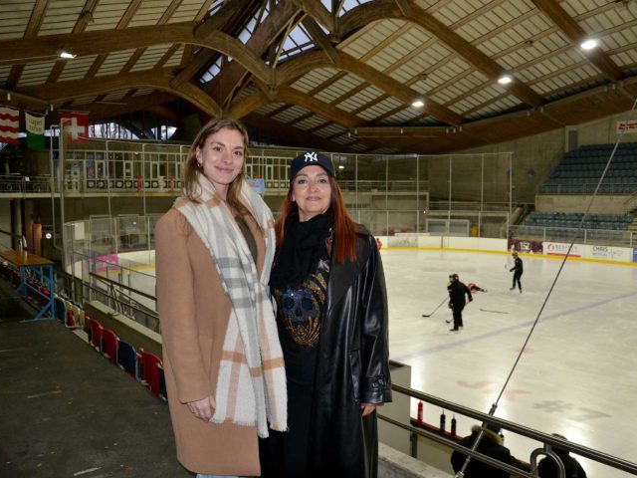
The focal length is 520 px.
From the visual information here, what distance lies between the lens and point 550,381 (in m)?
8.57

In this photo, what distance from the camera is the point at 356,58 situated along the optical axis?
25465 mm

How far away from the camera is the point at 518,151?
34412 millimetres

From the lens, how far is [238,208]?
2069 millimetres

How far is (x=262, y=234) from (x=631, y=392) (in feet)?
26.9

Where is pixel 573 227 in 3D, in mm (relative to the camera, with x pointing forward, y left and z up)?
(25351, -12500, 560)

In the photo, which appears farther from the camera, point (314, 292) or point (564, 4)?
point (564, 4)

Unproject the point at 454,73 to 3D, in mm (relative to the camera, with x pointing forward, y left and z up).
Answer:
(26471, -6943, 8468)

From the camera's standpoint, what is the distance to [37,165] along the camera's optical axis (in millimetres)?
29812

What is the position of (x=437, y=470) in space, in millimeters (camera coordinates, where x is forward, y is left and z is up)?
(2852, -655, -1274)

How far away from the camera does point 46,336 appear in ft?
19.1

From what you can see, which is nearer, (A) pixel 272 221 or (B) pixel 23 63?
(A) pixel 272 221

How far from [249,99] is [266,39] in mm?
6481

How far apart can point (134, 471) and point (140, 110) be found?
3510 centimetres

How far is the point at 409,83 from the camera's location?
91.1 ft

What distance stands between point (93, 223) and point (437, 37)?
52.5 feet

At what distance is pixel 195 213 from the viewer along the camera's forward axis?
1.88 m

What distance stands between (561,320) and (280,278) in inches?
485

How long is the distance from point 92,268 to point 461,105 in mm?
25118

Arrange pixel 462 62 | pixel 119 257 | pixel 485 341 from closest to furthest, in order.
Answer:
pixel 485 341, pixel 119 257, pixel 462 62

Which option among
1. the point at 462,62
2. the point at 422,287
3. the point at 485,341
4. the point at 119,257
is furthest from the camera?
the point at 462,62

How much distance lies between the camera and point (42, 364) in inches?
191

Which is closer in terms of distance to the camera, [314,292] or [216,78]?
[314,292]
